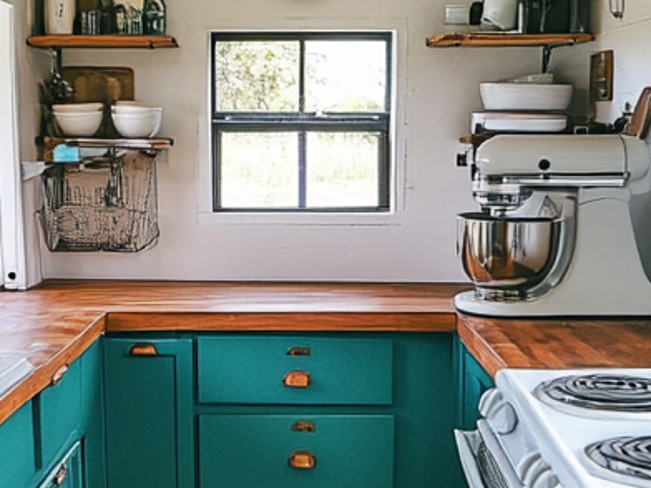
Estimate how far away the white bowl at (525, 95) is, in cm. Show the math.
Opposite edges: (480, 93), (572, 95)
Actual size: about 27.7 cm
Apparent size = sqrt((572 - 480)^2 + (95 - 93)^2) = 92 px
Focal length: about 1250 px
Distance from the camera = focal length * actual size / apparent size = 1250 * 27.7 / 92 = 376.4 cm
